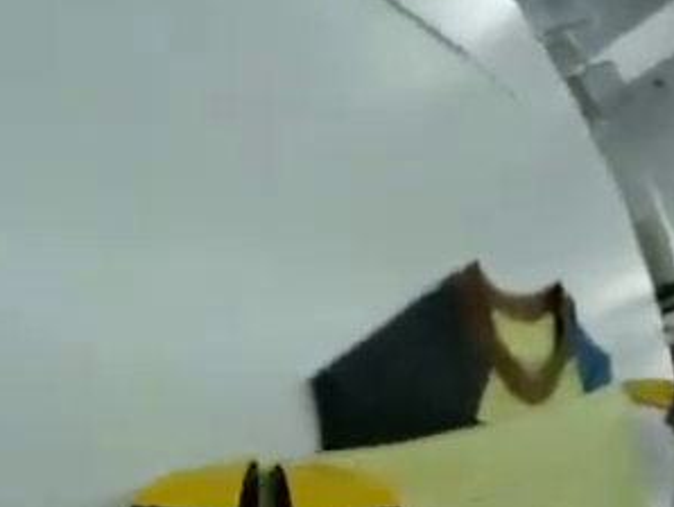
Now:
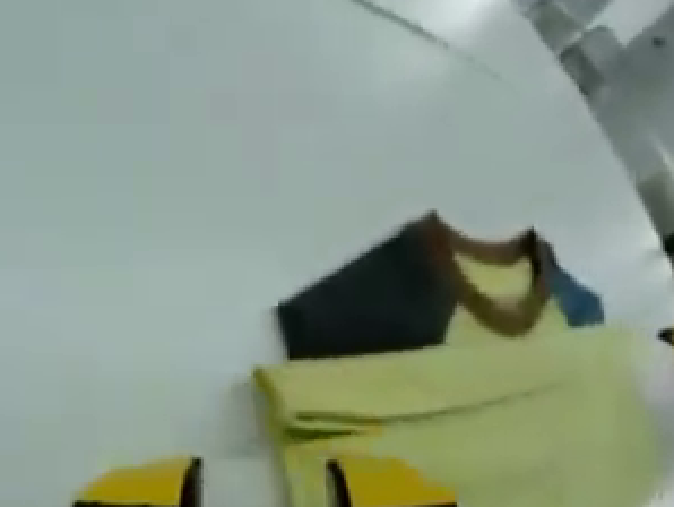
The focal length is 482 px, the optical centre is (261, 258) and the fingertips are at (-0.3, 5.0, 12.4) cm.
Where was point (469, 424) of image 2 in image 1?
[491, 506]
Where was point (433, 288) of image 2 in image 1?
[466, 347]
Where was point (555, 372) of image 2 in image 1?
[569, 442]
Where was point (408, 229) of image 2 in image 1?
[450, 282]
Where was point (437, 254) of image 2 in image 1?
[476, 311]
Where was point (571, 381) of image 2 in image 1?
[582, 451]
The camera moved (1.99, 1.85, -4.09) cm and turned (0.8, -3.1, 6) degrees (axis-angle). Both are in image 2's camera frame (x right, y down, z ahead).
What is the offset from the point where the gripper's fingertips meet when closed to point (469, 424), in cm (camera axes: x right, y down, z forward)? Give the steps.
Same point in image 1: (491, 506)
Lens distortion: too large to triangulate
Estimated depth ≈ 20.0 cm
Right of the camera ≈ 9.7 cm
Down from the camera ≈ 7.7 cm
Offset = (right, down, depth) - fingertips = (9.7, 7.7, 20.0) - (-0.3, 5.0, 12.4) = (10.0, 2.7, 7.6) cm
Would closing now pinch that exact spot? no
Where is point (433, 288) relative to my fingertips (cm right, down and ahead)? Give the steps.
Same point in image 1: (466, 347)
Lens distortion: too large to triangulate
Estimated depth ≈ 23.4 cm
Right of the camera ≈ 8.7 cm
Down from the camera ≈ 1.5 cm
Offset = (right, down, depth) - fingertips = (8.7, 1.5, 23.4) - (-0.3, 5.0, 12.4) = (9.0, -3.5, 11.0) cm
Would closing now pinch that exact spot? no
